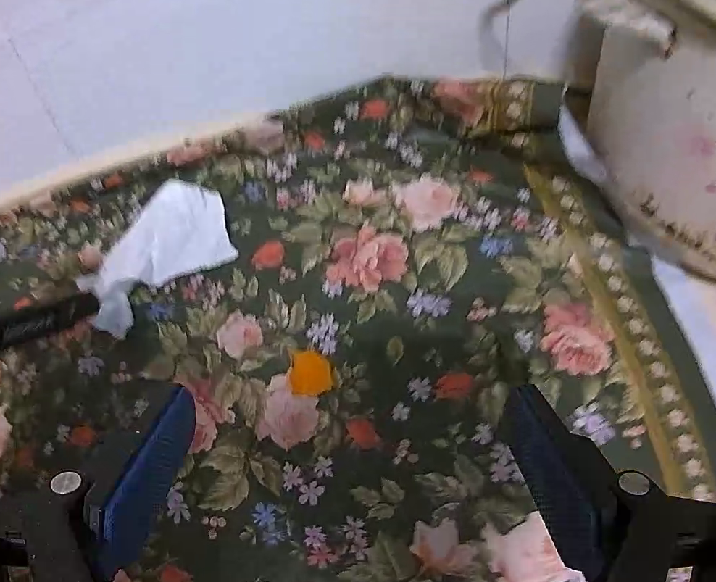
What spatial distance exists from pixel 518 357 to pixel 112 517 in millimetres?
250

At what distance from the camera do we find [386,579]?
0.204 m

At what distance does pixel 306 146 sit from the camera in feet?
1.300

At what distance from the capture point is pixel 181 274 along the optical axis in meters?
0.338

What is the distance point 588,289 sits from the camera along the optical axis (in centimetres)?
28.9

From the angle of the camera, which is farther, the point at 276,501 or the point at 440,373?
the point at 440,373

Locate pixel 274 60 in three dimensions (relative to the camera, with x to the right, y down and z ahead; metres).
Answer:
(-0.070, -0.195, 0.337)

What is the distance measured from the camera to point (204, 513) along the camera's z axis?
0.232 metres

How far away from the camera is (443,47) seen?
34.6 cm

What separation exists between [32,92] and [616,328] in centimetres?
52.4

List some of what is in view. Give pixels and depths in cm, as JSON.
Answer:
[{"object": "white tiled wall", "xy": [214, 14], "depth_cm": 29.3}, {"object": "floral tablecloth", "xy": [432, 304], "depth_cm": 29.7}, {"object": "small orange scrap", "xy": [310, 372], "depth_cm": 28.0}]

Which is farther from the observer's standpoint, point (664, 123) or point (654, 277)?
point (654, 277)

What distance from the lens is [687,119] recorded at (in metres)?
0.201

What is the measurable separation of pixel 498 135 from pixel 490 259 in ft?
0.368

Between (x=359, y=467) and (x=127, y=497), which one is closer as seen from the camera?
(x=127, y=497)

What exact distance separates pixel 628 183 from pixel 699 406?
0.166m

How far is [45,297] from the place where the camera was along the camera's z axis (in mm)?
342

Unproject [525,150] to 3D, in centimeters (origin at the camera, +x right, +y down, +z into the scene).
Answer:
(14.0, -11.6, 34.0)
